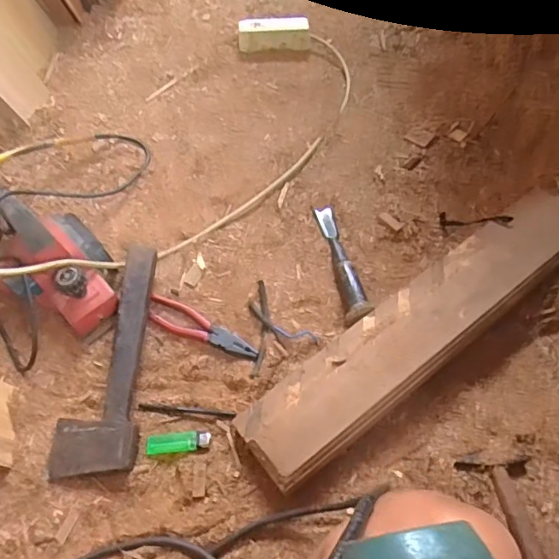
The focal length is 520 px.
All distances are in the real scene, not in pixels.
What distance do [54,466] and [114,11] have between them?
3.568ft

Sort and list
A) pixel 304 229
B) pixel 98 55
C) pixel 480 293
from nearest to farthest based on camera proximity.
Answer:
pixel 480 293, pixel 304 229, pixel 98 55

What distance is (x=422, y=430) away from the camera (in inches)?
27.57

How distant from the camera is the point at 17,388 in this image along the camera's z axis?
28.86 inches

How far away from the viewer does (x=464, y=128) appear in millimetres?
984

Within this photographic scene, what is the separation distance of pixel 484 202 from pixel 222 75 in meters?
0.614

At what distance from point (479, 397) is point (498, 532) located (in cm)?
37.3

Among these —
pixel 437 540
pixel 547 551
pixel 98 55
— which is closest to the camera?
pixel 437 540

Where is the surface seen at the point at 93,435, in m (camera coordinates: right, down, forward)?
(-0.243, 0.204, 0.686)

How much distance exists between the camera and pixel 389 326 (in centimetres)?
72.9

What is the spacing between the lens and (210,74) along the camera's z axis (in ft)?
3.732

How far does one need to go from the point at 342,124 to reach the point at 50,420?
28.80 inches

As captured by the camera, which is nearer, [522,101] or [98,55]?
[522,101]

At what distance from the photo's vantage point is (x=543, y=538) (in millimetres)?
625

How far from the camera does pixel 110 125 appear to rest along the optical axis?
1.052 meters

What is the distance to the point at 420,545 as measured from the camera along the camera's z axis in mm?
261

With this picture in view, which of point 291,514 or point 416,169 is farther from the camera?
point 416,169

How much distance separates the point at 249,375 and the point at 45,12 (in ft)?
3.464

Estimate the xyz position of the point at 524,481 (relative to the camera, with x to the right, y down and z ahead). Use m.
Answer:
(0.310, 0.256, 0.664)

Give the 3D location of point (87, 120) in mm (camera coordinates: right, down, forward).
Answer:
(-386, -319, 1056)

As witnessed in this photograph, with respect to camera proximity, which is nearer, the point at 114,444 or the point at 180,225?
the point at 114,444

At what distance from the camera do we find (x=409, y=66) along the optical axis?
3.811ft

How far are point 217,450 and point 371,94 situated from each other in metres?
0.790
